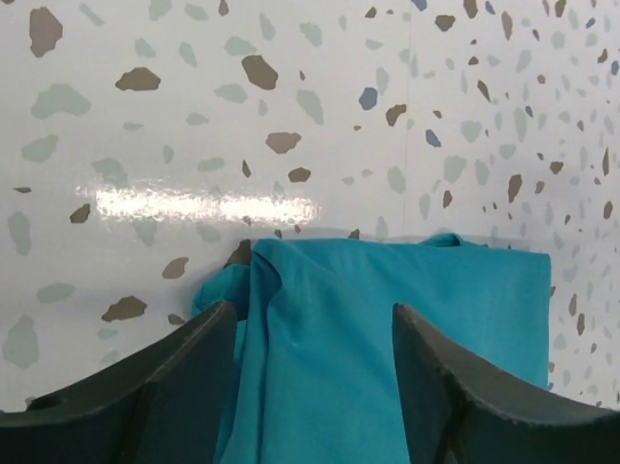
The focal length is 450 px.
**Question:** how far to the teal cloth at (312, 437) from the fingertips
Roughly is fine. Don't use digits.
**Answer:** eleven centimetres

